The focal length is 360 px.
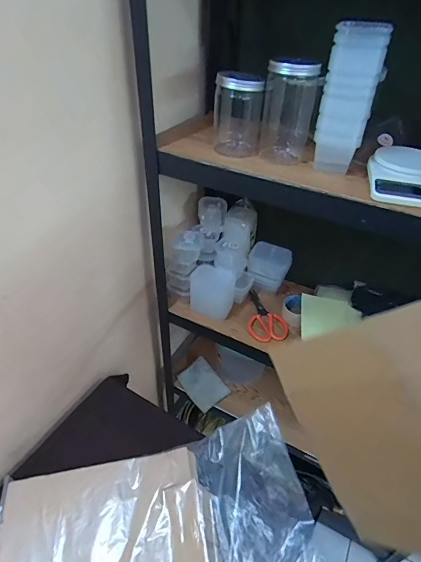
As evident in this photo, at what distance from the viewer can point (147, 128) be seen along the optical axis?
70.8cm

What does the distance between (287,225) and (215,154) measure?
1.244 ft

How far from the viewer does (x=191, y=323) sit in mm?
1009

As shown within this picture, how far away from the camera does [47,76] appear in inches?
26.76

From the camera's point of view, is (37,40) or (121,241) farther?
(121,241)

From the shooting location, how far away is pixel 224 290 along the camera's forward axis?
39.76 inches

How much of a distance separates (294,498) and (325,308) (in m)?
0.479

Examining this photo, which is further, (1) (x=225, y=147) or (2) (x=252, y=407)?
(2) (x=252, y=407)

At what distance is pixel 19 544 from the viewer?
0.612 metres

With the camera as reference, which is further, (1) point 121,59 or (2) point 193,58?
(2) point 193,58

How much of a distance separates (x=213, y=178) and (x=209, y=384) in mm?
752

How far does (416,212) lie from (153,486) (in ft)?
2.191

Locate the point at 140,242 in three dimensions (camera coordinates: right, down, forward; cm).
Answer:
(-17.7, -9.6, 90.7)

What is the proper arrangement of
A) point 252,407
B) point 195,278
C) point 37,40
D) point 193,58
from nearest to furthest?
point 37,40 → point 193,58 → point 195,278 → point 252,407

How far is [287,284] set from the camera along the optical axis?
1129mm

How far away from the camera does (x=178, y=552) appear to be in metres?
0.609

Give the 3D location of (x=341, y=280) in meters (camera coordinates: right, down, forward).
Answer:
(0.377, -0.001, 1.039)

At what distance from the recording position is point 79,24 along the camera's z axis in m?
0.636

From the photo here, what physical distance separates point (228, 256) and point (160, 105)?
40.6 cm

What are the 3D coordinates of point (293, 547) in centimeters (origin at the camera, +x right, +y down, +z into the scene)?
(14.3, 45.7, 61.8)

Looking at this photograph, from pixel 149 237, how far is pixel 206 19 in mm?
514

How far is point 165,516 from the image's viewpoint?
63.6cm

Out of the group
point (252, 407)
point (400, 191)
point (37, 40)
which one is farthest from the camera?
point (252, 407)
